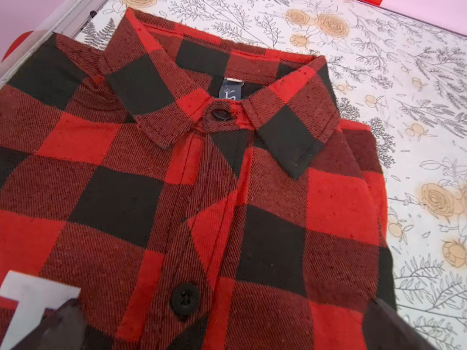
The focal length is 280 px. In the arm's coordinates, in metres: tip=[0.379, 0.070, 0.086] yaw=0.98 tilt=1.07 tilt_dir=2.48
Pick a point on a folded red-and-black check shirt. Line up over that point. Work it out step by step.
Folded red-and-black check shirt: at (139, 193)
Spot straight below the gripper: (214, 324)
Gap right in the picture ≈ -0.042 m
Gap up in the picture ≈ 0.060 m
Picture right, in the arm's axes = (cos(yaw), sin(yaw)) = (cos(0.98), sin(0.98)) = (0.557, 0.830)
Picture up, in the arm's axes = (-sin(yaw), cos(yaw)) = (-0.830, 0.557)
Move = gap right · picture right + gap up · picture up = -0.042 · (0.557, 0.830) + 0.060 · (-0.830, 0.557) = (-0.073, -0.001) m
Target = tip + move = (0.379, 0.070) + (-0.073, -0.001) = (0.306, 0.069) m
Distance to move = √((-0.073)² + (-0.001)²) = 0.073 m
Lined up before the move (within 0.02 m)? 0.073 ≥ 0.02, so no
